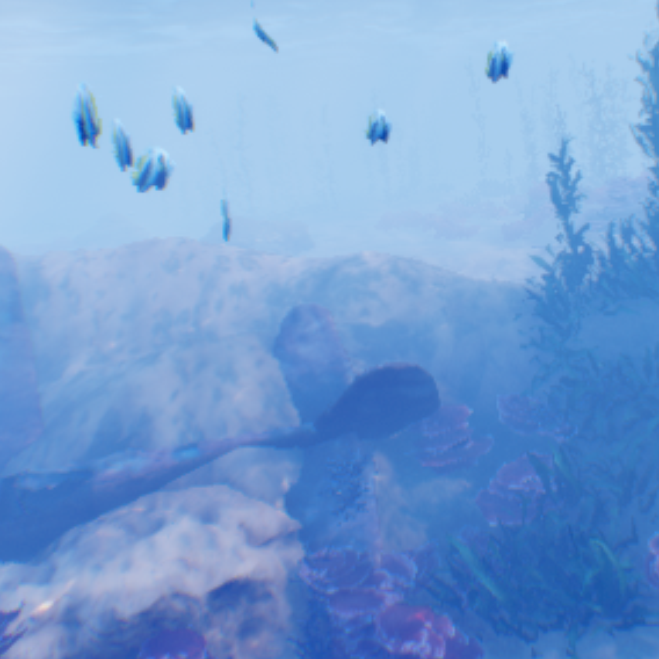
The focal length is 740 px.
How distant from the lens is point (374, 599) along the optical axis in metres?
9.90

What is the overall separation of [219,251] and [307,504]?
821 cm

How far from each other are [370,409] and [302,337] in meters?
2.08

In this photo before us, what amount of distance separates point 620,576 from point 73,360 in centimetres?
1180

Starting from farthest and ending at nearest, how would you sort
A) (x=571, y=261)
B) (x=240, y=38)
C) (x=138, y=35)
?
(x=240, y=38), (x=138, y=35), (x=571, y=261)

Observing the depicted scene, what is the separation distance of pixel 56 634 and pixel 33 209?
3176 inches

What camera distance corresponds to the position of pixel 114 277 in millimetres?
18033

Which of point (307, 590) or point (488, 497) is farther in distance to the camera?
point (488, 497)

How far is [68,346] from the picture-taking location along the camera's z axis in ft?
57.1

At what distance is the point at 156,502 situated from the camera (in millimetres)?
11799

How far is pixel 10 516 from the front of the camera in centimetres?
1229

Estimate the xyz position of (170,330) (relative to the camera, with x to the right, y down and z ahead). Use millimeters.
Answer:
(-3183, -134, 17013)

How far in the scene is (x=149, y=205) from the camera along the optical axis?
62.5 m

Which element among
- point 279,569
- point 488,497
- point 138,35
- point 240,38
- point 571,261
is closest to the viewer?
point 279,569

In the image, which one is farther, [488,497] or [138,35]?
[138,35]

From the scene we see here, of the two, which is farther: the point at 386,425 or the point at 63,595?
the point at 386,425

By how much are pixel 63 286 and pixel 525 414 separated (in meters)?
11.0

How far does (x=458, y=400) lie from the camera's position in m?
13.6

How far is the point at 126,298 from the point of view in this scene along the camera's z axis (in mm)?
17653

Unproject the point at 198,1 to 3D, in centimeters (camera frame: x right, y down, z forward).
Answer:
(-672, -1738, 3884)

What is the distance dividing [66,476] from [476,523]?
241 inches

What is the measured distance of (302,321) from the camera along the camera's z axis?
13.7 meters

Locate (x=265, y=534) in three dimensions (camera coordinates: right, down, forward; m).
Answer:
(-0.73, 2.71, 11.24)
